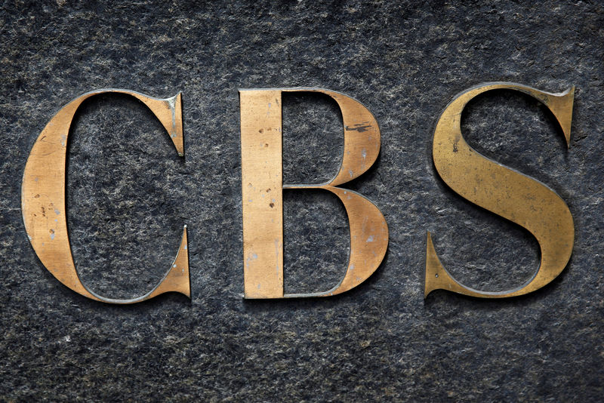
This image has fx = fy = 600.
How far back from the lens is the brass letter @ [503, 193]? Measure in mm. Just the number. -> 512
The letter c — depth? Measure in mm. Just the number. -> 509
Depth reading at the letter b? Measure in mm. Just the number. -> 511
What's the 3D distance the letter c @ [54, 204] to the brass letter @ [503, 193]? Measure in mm. Just the number. -> 379
